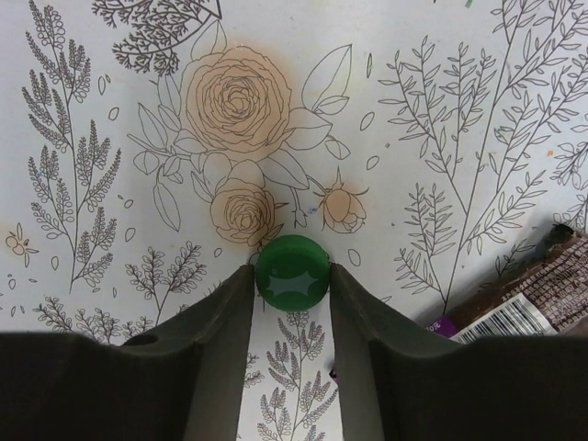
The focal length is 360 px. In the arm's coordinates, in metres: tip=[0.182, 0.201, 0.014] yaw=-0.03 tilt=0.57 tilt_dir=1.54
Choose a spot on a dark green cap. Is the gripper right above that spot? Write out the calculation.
Dark green cap: at (293, 271)
Spot straight below the gripper: (290, 270)
Error right in the picture ≈ 0.001 m
Error up in the picture ≈ 0.004 m
Picture right, in the arm's axes = (cos(yaw), sin(yaw)) = (cos(-0.03), sin(-0.03)) = (1.000, -0.030)
Picture up, in the arm's axes = (-sin(yaw), cos(yaw)) = (0.030, 1.000)
Move = error right × picture right + error up × picture up = 0.001 × (1.000, -0.030) + 0.004 × (0.030, 1.000) = (0.001, 0.004) m
New position = tip + move = (0.182, 0.201) + (0.001, 0.004) = (0.183, 0.205) m
Distance to move = √(0.001² + 0.004²) = 0.004 m
Lined up (within 0.02 m)? 0.004 < 0.02, so yes
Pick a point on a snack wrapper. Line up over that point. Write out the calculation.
Snack wrapper: at (537, 294)
Spot straight below the gripper: (290, 270)
Error right in the picture ≈ 0.094 m
Error up in the picture ≈ -0.002 m
Picture right, in the arm's axes = (cos(yaw), sin(yaw)) = (cos(-0.03), sin(-0.03)) = (1.000, -0.030)
Picture up, in the arm's axes = (-sin(yaw), cos(yaw)) = (0.030, 1.000)
Move = error right × picture right + error up × picture up = 0.094 × (1.000, -0.030) + (-0.002) × (0.030, 1.000) = (0.094, -0.005) m
New position = tip + move = (0.182, 0.201) + (0.094, -0.005) = (0.276, 0.196) m
Distance to move = √(0.094² + (-0.005)²) = 0.094 m
Lined up before the move (within 0.02 m)? 0.094 ≥ 0.02, so no
